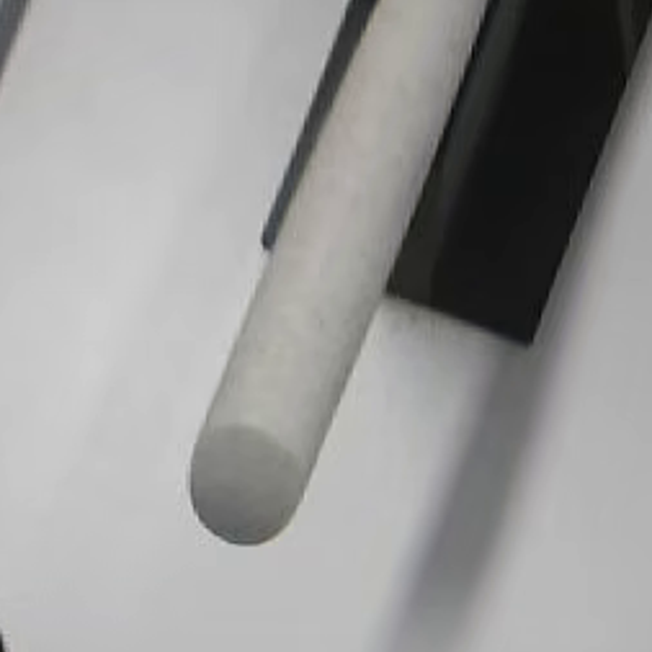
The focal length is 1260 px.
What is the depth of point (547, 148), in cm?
34.2
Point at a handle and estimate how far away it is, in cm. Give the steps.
Location: (346, 225)
Edges: (305, 176), (410, 218)
Size in pixels = √((410 − 305)² + (218 − 176)²) = 113 px
True size ≈ 1.8 cm
Distance from the camera = focal length × true size / size in pixels = 1260 × 1.8 / 113 = 20.1 cm
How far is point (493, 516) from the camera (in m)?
0.34
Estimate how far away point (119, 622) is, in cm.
34.1
